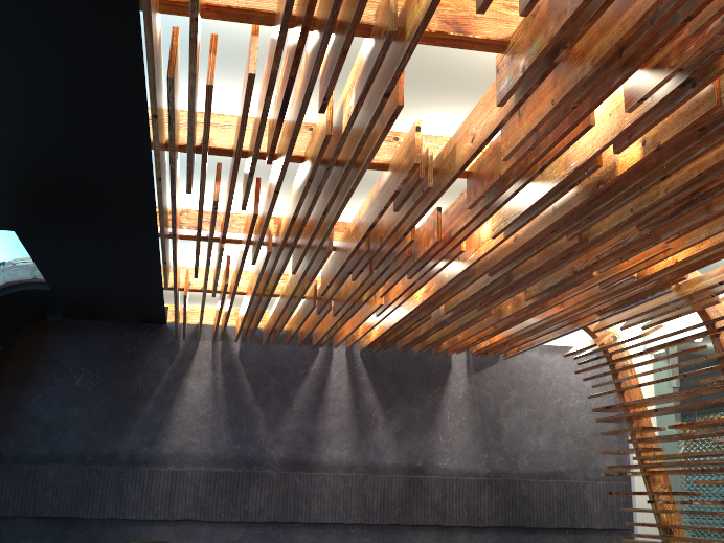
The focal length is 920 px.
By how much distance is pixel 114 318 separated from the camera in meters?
8.75

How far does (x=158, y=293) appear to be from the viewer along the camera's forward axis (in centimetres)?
742

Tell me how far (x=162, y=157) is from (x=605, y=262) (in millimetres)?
2778

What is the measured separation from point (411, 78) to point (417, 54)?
0.89ft

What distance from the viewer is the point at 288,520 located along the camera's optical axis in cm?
882

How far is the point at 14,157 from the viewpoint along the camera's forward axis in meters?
4.39

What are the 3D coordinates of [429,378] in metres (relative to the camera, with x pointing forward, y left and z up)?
(9.40, -0.68, -1.06)

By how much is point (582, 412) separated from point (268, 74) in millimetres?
7224

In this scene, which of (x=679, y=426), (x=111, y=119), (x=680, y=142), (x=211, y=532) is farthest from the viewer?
(x=211, y=532)

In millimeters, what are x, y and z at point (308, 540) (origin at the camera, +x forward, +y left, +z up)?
(8839, 499, -2483)

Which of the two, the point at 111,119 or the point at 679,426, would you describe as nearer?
the point at 111,119

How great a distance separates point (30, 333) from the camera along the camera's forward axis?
8.78 m

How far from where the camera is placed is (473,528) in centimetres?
915

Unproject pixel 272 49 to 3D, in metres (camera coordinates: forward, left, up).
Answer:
(3.10, 0.31, 0.76)

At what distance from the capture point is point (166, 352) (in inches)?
353

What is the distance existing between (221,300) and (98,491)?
267 centimetres

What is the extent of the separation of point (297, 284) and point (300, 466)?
316 centimetres

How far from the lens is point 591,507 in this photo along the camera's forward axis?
9.38 m

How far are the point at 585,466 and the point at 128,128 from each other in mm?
6917

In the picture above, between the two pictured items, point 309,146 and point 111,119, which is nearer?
point 111,119

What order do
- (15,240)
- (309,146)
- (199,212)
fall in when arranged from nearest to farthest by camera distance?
(309,146)
(199,212)
(15,240)

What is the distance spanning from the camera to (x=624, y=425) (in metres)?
9.67
